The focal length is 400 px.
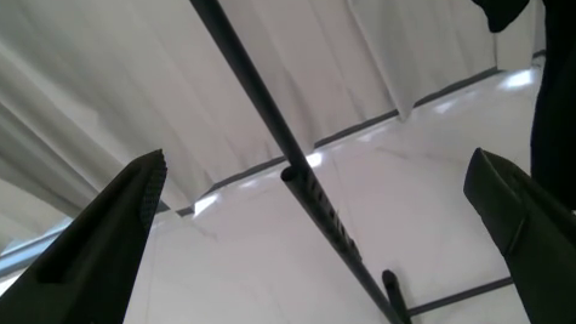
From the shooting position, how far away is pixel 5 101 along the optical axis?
3.848 feet

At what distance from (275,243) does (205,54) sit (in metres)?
0.650

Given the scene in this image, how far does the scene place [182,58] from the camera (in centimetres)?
119.9

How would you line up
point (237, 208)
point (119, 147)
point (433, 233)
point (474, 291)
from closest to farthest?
1. point (474, 291)
2. point (433, 233)
3. point (119, 147)
4. point (237, 208)

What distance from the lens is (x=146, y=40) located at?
1.149 m

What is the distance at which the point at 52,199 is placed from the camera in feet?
4.730

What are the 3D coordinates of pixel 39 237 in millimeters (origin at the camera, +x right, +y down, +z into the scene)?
(-1107, 335, 1718)

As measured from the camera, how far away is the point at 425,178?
126.0cm

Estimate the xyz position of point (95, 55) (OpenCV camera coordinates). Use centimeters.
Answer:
(-56.2, -31.1, 114.5)

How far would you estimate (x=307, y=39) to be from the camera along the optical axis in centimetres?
123.0

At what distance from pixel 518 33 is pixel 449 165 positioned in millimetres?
475

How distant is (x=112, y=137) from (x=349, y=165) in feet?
2.650

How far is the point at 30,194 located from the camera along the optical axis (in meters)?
1.360

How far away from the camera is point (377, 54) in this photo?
127.0 cm

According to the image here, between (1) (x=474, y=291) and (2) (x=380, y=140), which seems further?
(2) (x=380, y=140)

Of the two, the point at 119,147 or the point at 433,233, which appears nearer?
the point at 433,233

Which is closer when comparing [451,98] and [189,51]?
[189,51]

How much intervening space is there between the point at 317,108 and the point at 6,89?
38.50 inches

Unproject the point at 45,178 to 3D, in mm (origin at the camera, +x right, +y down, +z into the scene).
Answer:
(-882, 62, 1411)

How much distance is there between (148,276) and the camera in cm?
146.1

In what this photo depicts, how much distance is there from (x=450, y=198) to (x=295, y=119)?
0.580 m

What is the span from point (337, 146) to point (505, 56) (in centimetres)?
63.6

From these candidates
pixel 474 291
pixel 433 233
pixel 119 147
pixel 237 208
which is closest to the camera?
pixel 474 291
